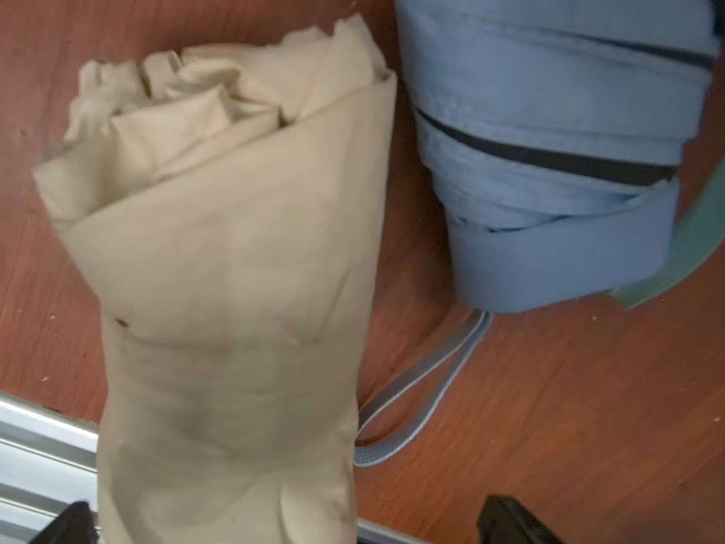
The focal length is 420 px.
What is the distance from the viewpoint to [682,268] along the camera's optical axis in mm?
150

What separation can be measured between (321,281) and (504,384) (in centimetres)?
11.0

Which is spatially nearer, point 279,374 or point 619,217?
point 279,374

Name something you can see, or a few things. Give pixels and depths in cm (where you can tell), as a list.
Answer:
- beige umbrella [234, 321]
- blue umbrella [555, 131]: 9.8 cm

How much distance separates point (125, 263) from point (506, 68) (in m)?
0.08

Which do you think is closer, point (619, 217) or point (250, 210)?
point (250, 210)

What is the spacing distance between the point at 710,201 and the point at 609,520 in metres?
0.15

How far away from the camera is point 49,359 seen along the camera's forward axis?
122 millimetres

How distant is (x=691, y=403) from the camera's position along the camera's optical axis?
0.19 meters

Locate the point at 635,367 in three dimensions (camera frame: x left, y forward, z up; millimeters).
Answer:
(-99, 176, -34)

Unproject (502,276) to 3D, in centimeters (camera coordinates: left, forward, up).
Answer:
(-3.4, 11.6, -0.1)

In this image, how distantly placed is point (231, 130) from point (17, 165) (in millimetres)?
76

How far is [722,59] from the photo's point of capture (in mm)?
132

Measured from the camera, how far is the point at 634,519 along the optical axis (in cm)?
21.9

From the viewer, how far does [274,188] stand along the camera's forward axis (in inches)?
2.86

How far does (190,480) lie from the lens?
8.3cm

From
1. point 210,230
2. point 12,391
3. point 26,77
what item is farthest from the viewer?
point 12,391

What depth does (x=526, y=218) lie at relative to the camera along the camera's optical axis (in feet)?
0.36
